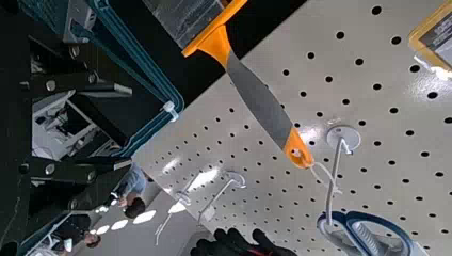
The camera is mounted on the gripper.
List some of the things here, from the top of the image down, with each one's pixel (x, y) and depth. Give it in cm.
1. yellow packaged tool: [432, 40], 11.6 cm
2. metal pegboard hook: [345, 139], 26.3 cm
3. metal pegboard hook: [236, 179], 37.3 cm

